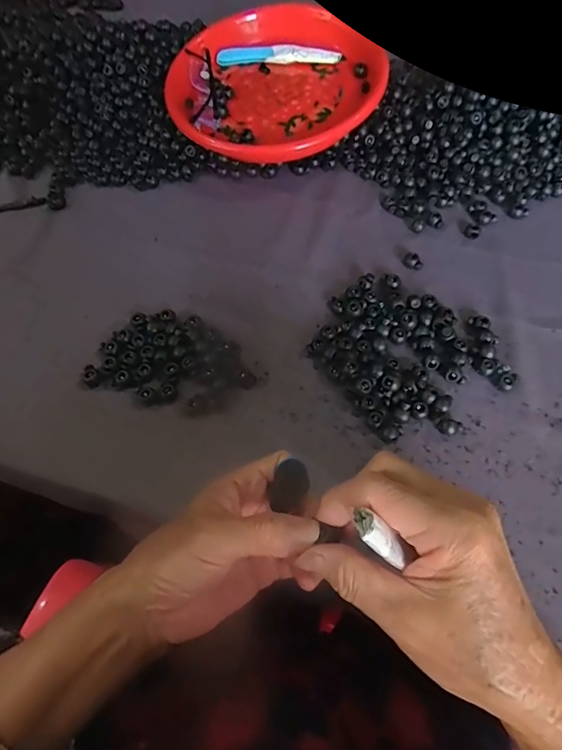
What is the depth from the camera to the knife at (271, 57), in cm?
55.9
